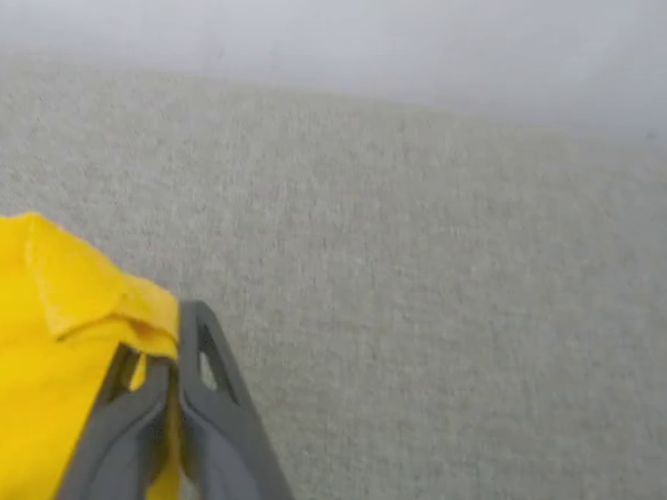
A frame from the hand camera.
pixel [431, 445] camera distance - 16.9 cm
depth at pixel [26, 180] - 19.0 cm
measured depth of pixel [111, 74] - 24.2 cm
